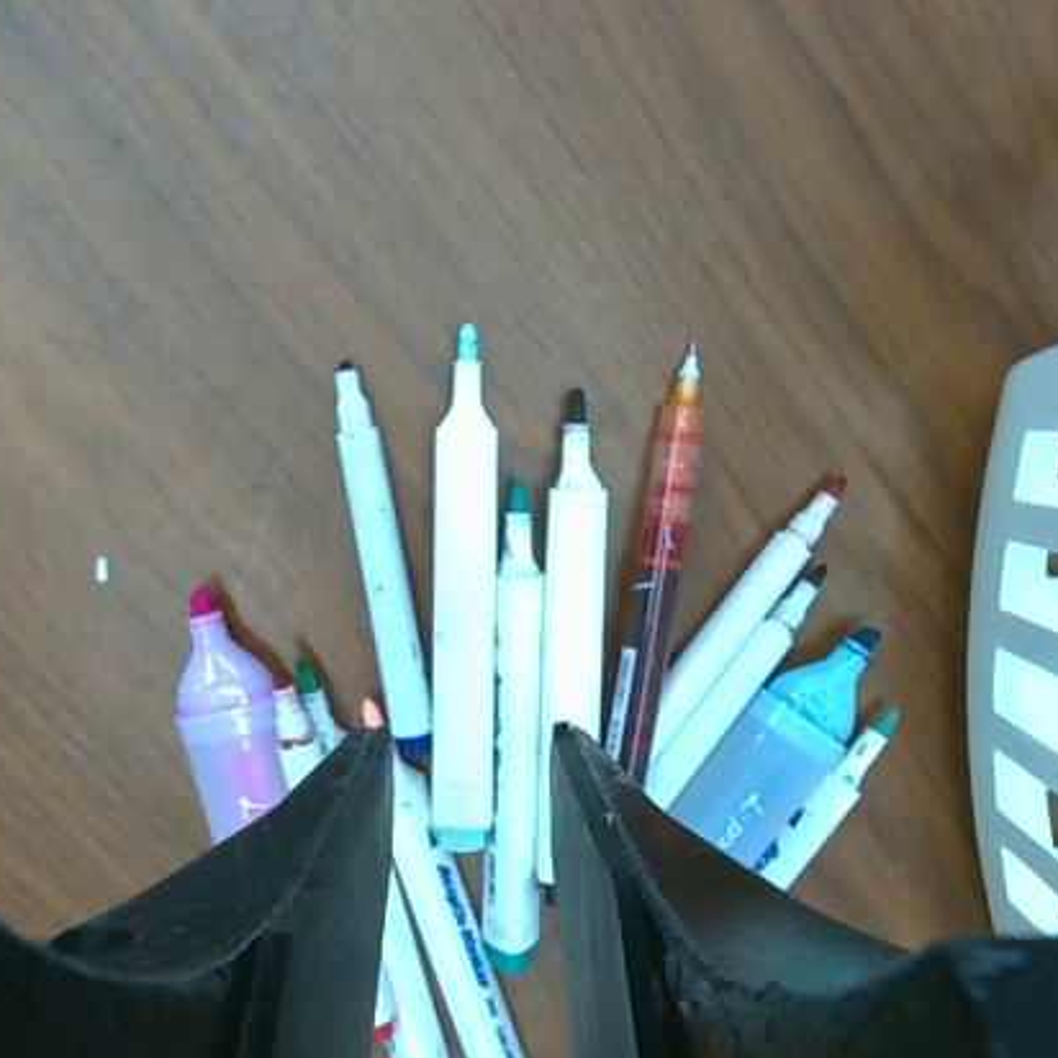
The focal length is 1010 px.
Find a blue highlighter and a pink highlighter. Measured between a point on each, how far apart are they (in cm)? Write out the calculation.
Blue highlighter: pixel (779, 740), depth ≈ 22.0 cm
Pink highlighter: pixel (227, 715), depth ≈ 21.2 cm
Gap across the image ≈ 11.8 cm
Depth gap = 22.0 - 21.2 = 0.8 cm
Straight-line distance = √(gap across the image² + depth gap²) = √(11.8² + 0.8²) = 11.8 cm
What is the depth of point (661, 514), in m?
0.211
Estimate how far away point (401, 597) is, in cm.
21.5
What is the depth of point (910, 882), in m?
0.243
